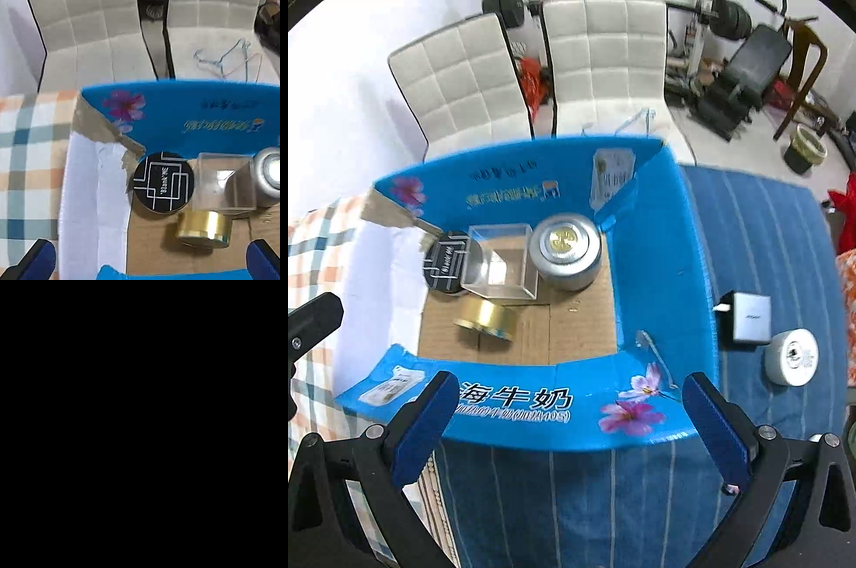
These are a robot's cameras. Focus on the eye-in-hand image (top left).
- gripper aperture needed for the black round tin at (162, 181)? Answer in centimetres. Roughly is fine. Number only.
= 7
- If you measured straight from the low gold tin at (202, 228) to the black round tin at (162, 181) with a ruler, what would you get? Answer in centimetres. Roughly is fine. Number only.
= 7
